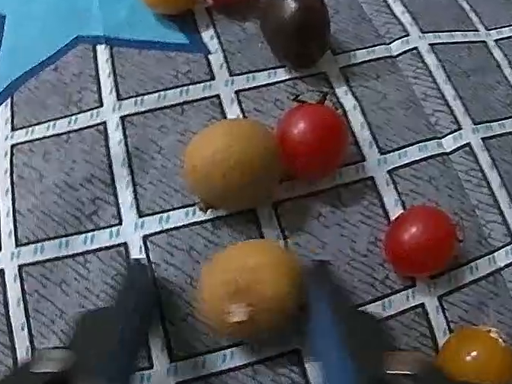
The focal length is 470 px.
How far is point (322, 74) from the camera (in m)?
0.163
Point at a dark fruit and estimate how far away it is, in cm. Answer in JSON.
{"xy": [296, 24], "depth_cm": 15.0}
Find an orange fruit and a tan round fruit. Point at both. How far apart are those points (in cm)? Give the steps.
Orange fruit: pixel (476, 356), depth ≈ 9.9 cm
Tan round fruit: pixel (251, 300), depth ≈ 10.7 cm
Gap across the image ≈ 5.9 cm
Depth gap = 10.7 - 9.9 = 0.8 cm
Straight-line distance = sqrt(gap across the image^2 + depth gap^2) = sqrt(5.9^2 + 0.8^2) = 6.0 cm
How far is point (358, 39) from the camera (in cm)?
17.2
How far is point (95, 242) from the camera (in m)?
0.132
